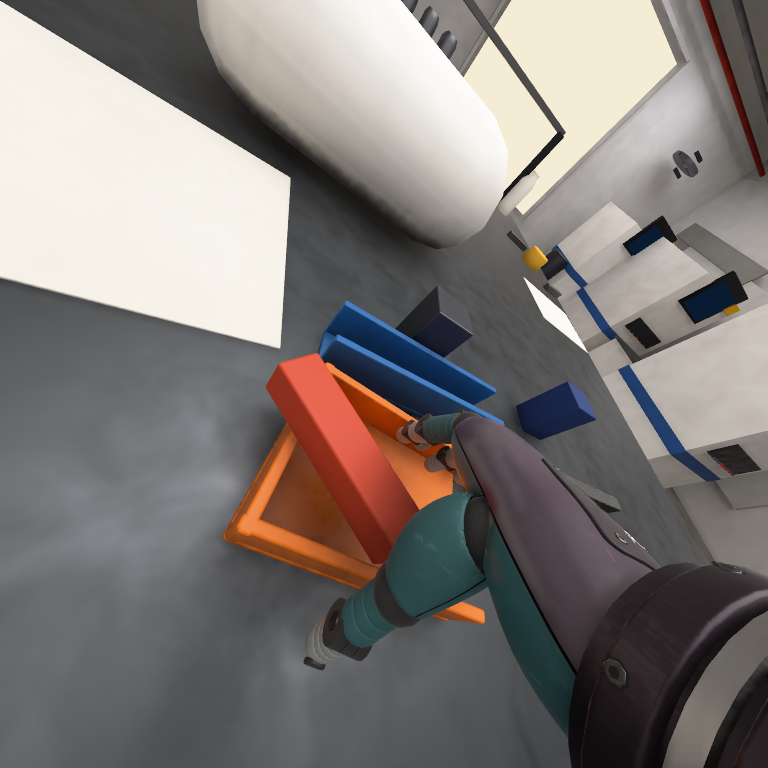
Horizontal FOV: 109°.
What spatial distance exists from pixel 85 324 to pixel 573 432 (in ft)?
2.39

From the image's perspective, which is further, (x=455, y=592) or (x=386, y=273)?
(x=386, y=273)

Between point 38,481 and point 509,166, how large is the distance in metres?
7.05

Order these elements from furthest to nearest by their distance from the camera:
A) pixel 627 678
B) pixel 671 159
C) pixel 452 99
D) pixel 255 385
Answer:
pixel 671 159, pixel 452 99, pixel 255 385, pixel 627 678

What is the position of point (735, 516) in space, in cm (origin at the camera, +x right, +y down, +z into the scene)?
(480.3, 181.0, 373.1)

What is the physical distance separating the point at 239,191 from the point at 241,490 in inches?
13.27

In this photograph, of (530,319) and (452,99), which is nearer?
(452,99)

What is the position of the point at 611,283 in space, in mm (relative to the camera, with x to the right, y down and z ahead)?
(4072, -1799, 4887)

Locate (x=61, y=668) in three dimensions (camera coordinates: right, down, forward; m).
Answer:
(-0.132, 0.116, 0.112)

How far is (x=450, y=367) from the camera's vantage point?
12.34 inches

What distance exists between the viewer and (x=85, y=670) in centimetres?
11.5

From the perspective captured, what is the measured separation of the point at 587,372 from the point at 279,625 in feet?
3.57

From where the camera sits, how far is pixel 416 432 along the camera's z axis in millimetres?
181

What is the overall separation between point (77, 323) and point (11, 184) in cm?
11.5

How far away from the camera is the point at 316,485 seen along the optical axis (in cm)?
20.3

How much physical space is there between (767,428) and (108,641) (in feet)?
15.40

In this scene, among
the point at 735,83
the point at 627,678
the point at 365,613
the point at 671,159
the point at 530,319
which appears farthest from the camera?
the point at 671,159

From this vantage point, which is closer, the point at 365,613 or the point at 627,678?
the point at 627,678

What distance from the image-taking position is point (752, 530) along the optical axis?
357.8 cm

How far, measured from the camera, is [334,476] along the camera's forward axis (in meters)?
0.16

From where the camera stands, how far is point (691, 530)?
148.83 inches

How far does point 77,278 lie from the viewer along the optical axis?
180 mm

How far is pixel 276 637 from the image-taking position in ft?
0.50
